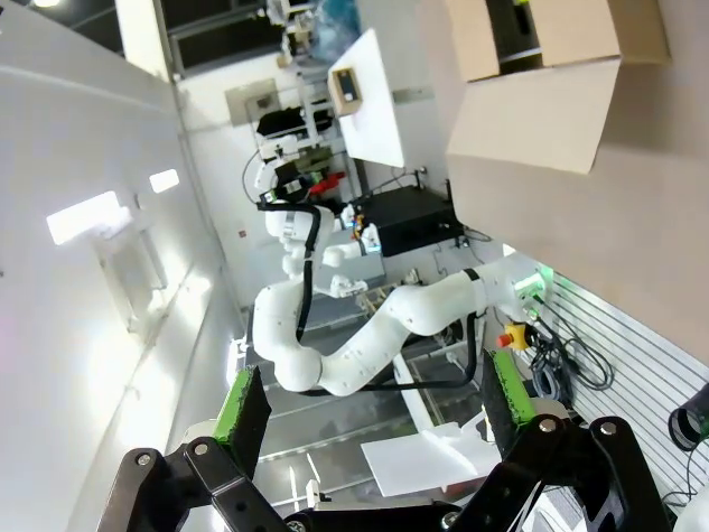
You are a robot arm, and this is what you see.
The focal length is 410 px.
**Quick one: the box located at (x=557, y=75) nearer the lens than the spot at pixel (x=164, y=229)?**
yes

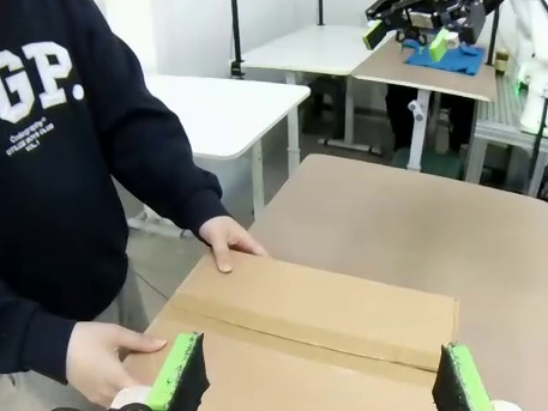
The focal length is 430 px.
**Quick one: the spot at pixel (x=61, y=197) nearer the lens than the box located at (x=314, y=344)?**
no

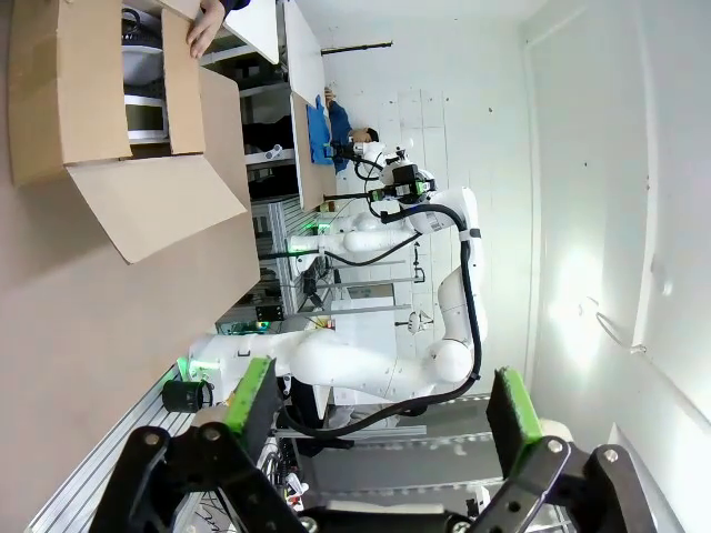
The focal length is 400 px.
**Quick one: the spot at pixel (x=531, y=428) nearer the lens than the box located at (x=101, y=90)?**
yes

